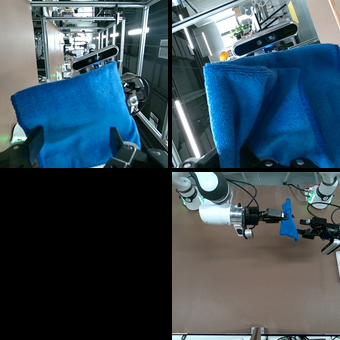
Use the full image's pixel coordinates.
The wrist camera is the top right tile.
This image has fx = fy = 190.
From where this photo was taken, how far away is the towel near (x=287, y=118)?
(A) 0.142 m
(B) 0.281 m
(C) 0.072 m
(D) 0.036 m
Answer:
(A) 0.142 m
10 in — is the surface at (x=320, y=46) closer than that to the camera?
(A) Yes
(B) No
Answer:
(A) Yes
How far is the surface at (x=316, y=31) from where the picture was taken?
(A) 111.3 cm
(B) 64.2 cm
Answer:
(A) 111.3 cm
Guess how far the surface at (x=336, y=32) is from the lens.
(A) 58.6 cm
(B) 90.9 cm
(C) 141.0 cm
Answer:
(B) 90.9 cm
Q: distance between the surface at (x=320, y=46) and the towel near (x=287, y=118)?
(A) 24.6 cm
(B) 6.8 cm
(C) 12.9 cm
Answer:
(B) 6.8 cm
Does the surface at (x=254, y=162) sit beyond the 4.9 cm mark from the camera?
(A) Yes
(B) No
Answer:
(A) Yes
